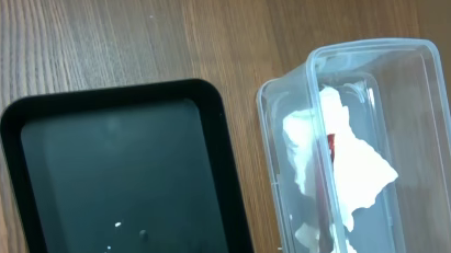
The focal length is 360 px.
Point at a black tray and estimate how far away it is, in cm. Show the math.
Location: (120, 156)
Edges: (30, 250), (242, 206)
Apparent size = √((242 − 30)² + (250 − 206)²) = 217 px
Physical size ≈ 19.8 cm
Distance from the camera = focal length × physical size / apparent size = 360 × 19.8 / 217 = 32.8 cm
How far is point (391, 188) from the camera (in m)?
0.486
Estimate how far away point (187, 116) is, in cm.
37.1
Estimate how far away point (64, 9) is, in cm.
32.6
